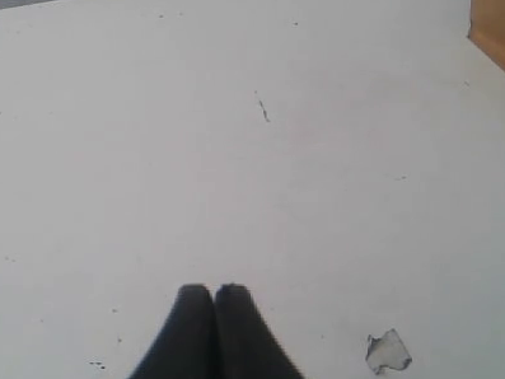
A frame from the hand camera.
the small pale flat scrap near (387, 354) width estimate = 1.9 centimetres
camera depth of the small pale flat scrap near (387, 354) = 29.3 centimetres
